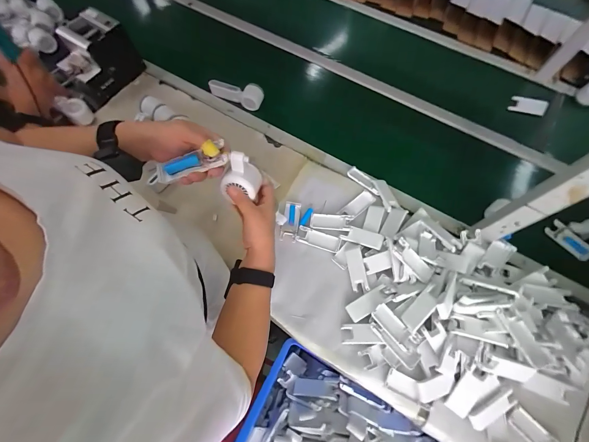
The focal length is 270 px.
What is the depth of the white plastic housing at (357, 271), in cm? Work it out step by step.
Endpoints: (353, 245), (364, 290)
True size ≈ 10.9 cm
Apparent size = √((364 − 353)² + (290 − 245)²) = 46 px
Depth = focal length × true size / apparent size = 270 × 10.9 / 46 = 64.0 cm
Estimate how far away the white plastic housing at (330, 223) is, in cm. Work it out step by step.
Endpoints: (310, 223), (350, 226)
True size ≈ 10.0 cm
Apparent size = √((350 − 310)² + (226 − 223)²) = 40 px
Depth = focal length × true size / apparent size = 270 × 10.0 / 40 = 67.5 cm
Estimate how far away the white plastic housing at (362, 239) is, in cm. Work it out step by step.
Endpoints: (340, 235), (382, 247)
True size ≈ 10.4 cm
Apparent size = √((382 − 340)² + (247 − 235)²) = 44 px
Depth = focal length × true size / apparent size = 270 × 10.4 / 44 = 63.8 cm
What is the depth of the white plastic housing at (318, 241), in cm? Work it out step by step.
Endpoints: (297, 232), (340, 247)
True size ≈ 11.2 cm
Apparent size = √((340 − 297)² + (247 − 232)²) = 46 px
Depth = focal length × true size / apparent size = 270 × 11.2 / 46 = 65.7 cm
